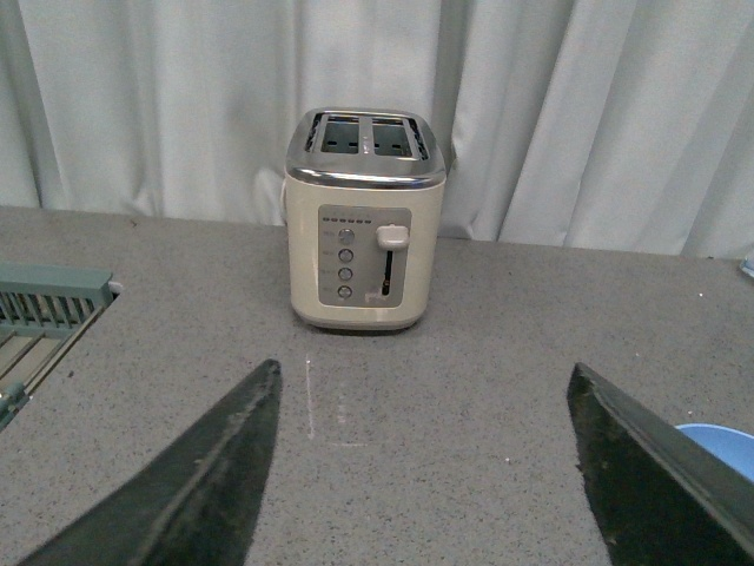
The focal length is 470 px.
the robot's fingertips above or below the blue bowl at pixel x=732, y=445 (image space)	Above.
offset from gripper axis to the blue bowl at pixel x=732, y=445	Right: 10.4 in; down: 8.5 in.
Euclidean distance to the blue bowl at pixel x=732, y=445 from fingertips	15.0 in.
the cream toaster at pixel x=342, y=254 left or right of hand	Left.
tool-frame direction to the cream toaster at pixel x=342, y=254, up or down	Down.
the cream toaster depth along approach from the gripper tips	12.7 in.
